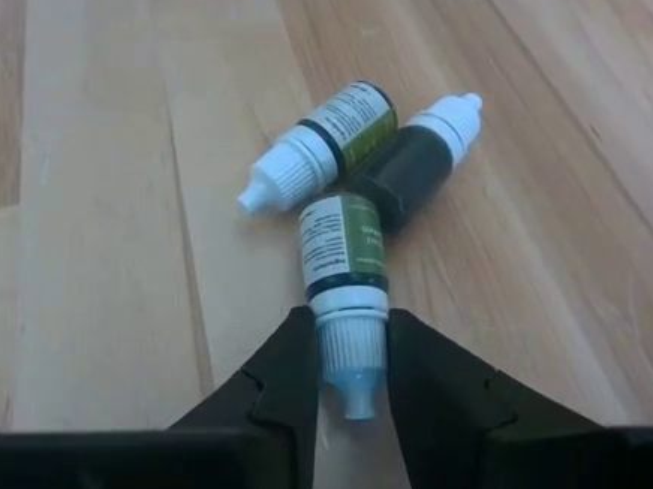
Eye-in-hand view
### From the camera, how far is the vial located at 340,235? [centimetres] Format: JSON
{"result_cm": 10.7}

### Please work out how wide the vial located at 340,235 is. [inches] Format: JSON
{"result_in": 0.6}

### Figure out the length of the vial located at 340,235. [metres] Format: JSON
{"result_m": 0.048}

